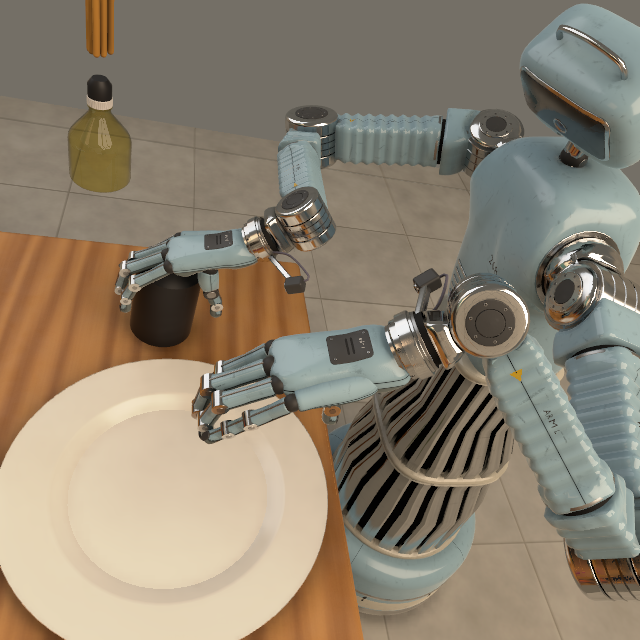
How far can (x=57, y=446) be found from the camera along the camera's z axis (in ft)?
2.500

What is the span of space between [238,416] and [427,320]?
43.9cm

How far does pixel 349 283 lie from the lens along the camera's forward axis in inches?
95.19

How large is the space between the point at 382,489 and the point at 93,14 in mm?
1069

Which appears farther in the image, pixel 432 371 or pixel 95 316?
pixel 95 316

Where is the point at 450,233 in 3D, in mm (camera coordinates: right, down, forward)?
(650, -431, 2895)

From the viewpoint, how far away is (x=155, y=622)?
2.122 feet

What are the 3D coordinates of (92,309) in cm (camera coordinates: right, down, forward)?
(-37.8, -1.7, 96.5)

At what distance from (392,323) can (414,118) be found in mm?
605

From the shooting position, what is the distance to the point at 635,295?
0.730 m

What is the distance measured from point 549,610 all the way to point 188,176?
2.188 metres

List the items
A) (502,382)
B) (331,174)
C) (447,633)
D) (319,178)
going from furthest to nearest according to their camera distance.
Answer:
1. (331,174)
2. (447,633)
3. (319,178)
4. (502,382)

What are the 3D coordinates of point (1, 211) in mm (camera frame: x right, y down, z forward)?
(-1201, -409, 2192)

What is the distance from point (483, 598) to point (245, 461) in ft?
3.635

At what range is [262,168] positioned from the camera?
287.3cm

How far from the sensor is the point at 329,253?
2527 mm

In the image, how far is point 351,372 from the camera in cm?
52.4

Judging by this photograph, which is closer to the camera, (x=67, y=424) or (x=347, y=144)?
(x=67, y=424)

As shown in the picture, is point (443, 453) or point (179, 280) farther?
point (443, 453)

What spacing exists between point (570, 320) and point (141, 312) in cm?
61.5

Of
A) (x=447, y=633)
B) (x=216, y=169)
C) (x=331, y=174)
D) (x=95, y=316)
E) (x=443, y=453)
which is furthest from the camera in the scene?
(x=331, y=174)

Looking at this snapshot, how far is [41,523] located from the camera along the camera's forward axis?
0.690 metres

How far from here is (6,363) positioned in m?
0.852
